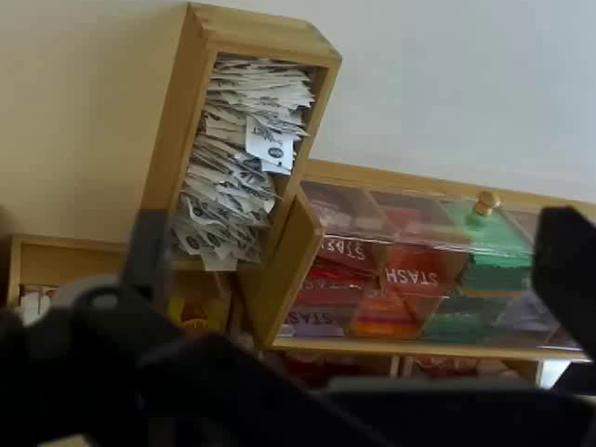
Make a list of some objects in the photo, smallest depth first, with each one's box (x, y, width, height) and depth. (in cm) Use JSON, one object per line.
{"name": "wooden box", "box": [141, 3, 200, 250], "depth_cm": 40.6}
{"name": "wooden box", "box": [7, 235, 225, 88], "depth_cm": 49.6}

